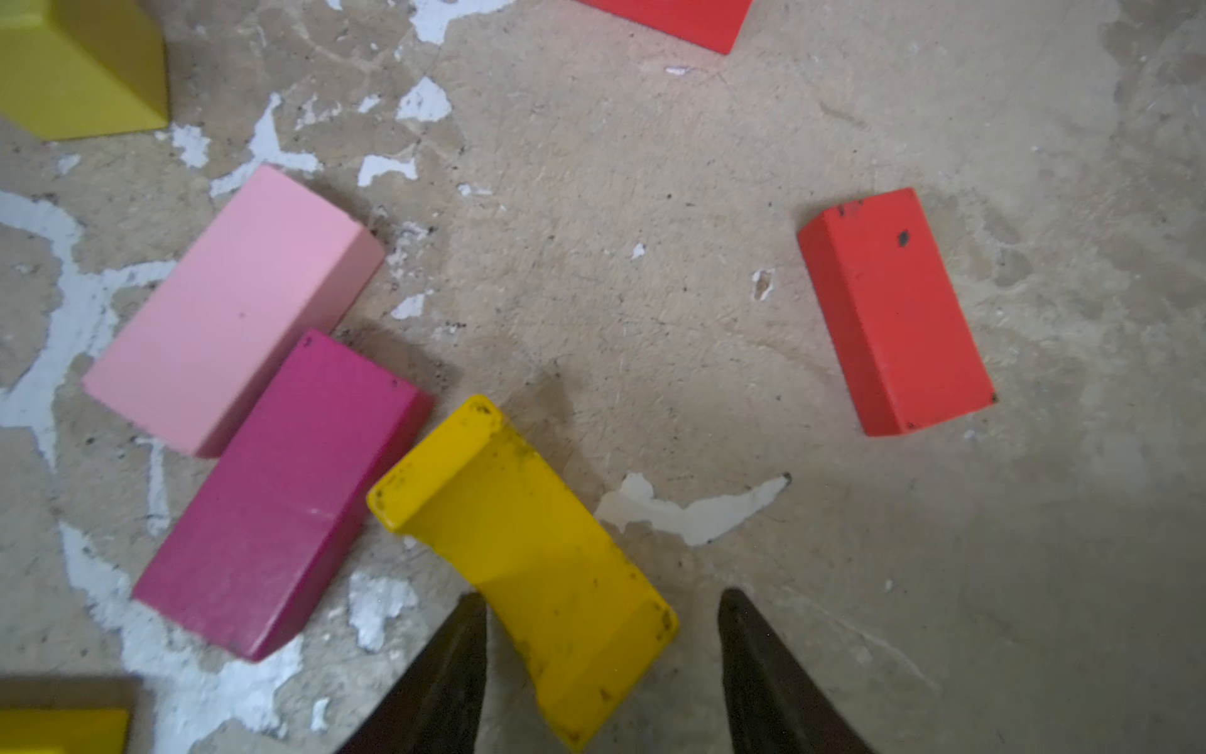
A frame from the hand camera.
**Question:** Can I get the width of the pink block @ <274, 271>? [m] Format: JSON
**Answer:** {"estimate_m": 0.030}

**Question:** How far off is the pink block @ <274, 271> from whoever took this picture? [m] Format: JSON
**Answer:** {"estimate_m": 0.097}

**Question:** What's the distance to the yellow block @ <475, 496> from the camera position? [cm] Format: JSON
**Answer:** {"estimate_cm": 8.5}

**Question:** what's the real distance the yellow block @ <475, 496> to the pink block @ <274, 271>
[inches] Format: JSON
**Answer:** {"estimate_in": 2.7}

